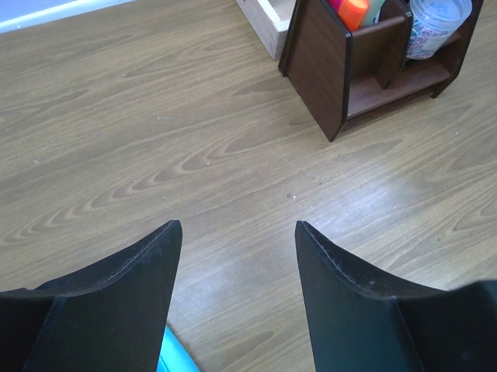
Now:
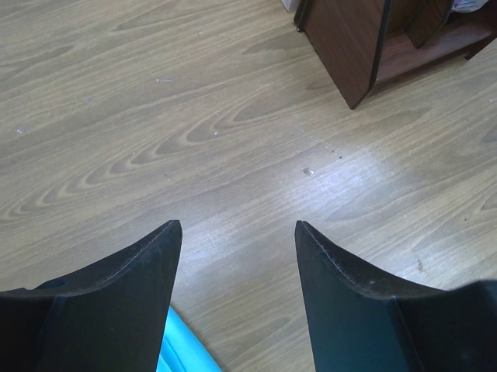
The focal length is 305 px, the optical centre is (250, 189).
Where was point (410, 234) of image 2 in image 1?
[386, 253]
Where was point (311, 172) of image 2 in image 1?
[293, 197]
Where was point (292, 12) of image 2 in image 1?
[276, 61]
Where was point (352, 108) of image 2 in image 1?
[330, 140]
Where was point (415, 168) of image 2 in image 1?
[389, 193]
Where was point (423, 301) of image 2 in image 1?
on the gripper
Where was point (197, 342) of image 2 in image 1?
[185, 352]
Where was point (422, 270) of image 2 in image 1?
hidden
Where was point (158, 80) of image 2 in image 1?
[158, 117]
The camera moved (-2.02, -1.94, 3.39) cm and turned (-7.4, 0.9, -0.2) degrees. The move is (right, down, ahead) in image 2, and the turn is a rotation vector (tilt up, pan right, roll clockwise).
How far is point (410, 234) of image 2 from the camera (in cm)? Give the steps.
In image 1: (386, 253)
Lens distortion: small
With the camera's turn undone = (386, 253) rotated by (7.4, -0.9, 0.2) degrees = (378, 213)
Shift in x = 378 - 410 = -32 px
Pixels from centre = 378 - 250 = 128 px
Depth = (focal length * move right - pixels from centre * move ahead) / shift = (305 * (-2.02) - 128 * 3.39) / (-32) = (-616.1 - 433.92) / (-32) = -1050.02 / (-32) = 32.8 cm
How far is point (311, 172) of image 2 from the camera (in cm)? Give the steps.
In image 1: (293, 197)
Lens distortion: small
With the camera's turn undone = (293, 197) rotated by (7.4, -0.9, 0.2) degrees = (288, 158)
Shift in x = 288 - 311 = -23 px
Pixels from centre = 288 - 250 = 38 px
Depth = (focal length * move right - pixels from centre * move ahead) / shift = (305 * (-2.02) - 38 * 3.39) / (-23) = (-616.1 - 128.82) / (-23) = -744.92 / (-23) = 32.4 cm
